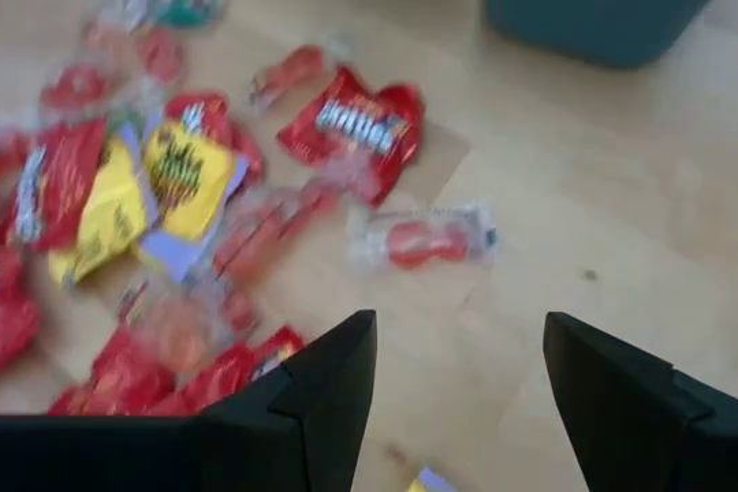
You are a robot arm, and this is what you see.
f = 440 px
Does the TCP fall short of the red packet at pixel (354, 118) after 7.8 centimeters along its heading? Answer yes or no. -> yes
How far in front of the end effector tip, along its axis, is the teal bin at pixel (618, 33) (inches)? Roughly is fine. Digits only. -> 6
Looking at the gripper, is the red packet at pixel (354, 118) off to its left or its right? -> left
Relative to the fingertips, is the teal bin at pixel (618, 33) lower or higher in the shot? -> higher
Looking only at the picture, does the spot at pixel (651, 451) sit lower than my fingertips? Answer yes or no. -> yes
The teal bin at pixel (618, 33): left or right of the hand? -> right
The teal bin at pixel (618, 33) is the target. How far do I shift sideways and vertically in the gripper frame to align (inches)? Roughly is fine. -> right by 4 / up by 3
